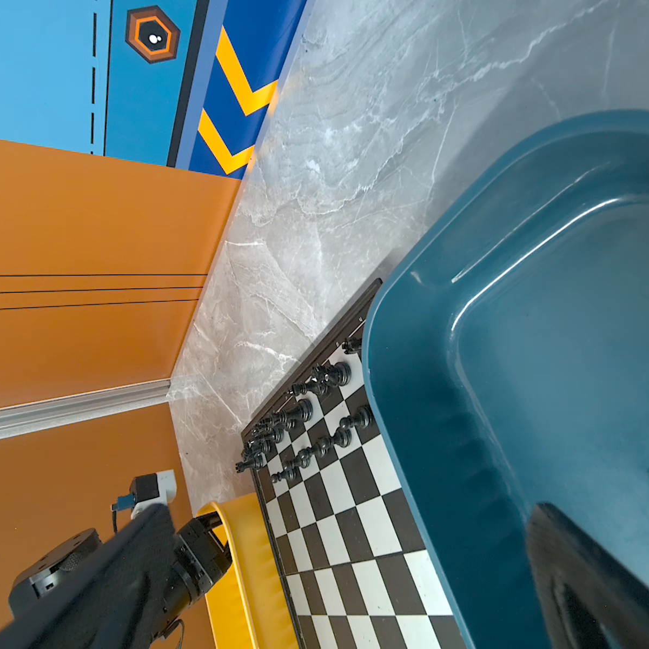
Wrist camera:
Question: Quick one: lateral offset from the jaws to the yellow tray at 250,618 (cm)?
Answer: 9.8 centimeters to the left.

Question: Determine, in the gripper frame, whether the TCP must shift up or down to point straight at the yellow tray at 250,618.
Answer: Down.

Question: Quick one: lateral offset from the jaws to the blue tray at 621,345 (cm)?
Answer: 12.3 centimeters to the right.

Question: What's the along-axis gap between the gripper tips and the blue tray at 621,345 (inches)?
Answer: Around 3.0 inches.

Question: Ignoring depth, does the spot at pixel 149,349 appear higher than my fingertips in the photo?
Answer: Yes.

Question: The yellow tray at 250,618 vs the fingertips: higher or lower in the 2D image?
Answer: Lower.

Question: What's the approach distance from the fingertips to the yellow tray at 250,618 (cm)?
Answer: Around 14.4 centimeters.

